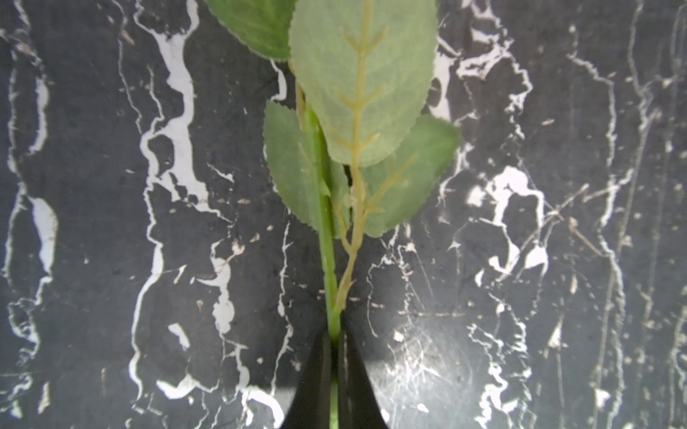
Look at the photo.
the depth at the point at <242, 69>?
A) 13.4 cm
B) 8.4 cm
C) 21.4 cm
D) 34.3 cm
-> B
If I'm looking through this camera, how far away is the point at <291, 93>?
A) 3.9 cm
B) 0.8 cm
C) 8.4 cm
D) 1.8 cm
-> C
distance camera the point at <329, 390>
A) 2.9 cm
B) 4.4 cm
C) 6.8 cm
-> C
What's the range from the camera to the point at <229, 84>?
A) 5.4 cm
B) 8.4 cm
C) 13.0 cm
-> B
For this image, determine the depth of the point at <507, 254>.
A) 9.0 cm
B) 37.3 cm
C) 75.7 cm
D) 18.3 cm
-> A
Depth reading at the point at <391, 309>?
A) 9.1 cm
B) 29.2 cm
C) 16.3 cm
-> A
